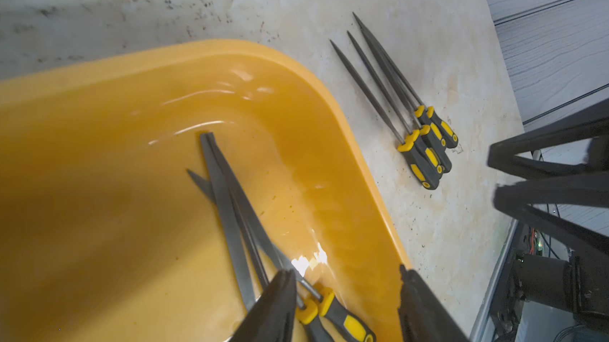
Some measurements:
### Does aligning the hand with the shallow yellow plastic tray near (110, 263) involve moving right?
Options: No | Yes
No

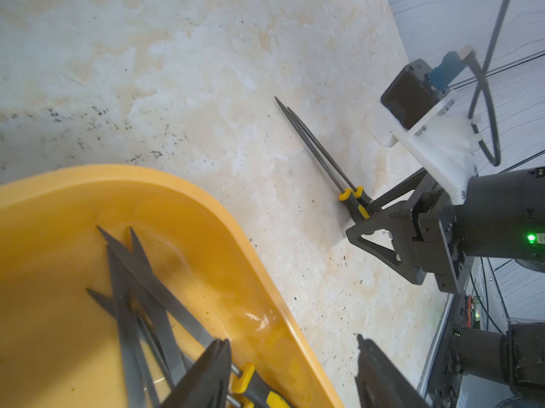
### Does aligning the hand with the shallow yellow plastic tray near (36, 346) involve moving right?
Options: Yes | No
No

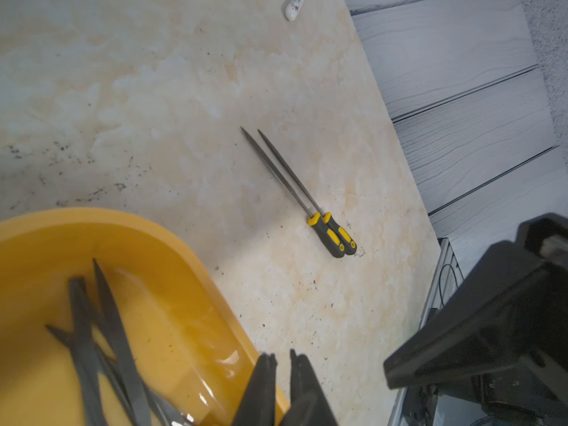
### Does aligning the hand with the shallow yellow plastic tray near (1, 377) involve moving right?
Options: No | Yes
No

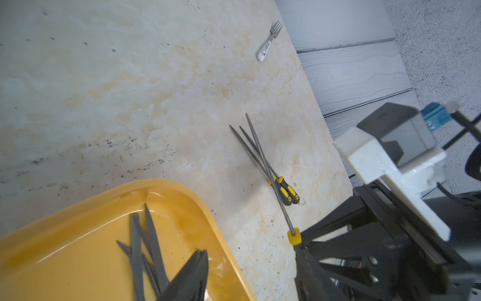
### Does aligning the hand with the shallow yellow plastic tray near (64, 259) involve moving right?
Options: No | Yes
No

